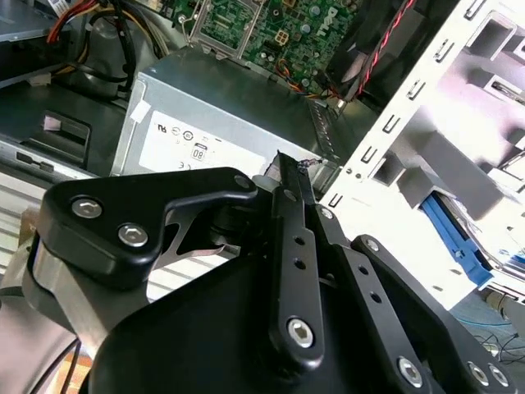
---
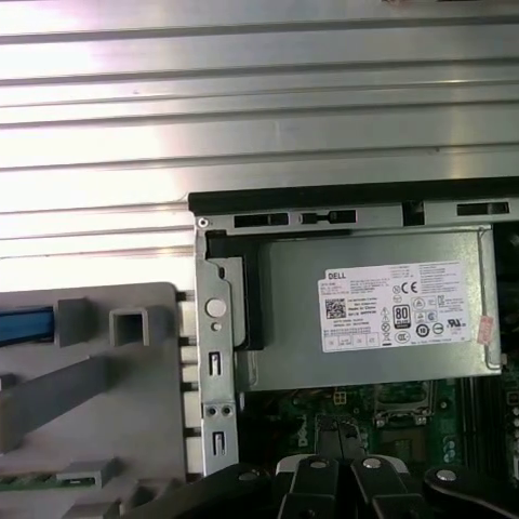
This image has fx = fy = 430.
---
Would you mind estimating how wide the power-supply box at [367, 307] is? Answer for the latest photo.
7.7 centimetres.
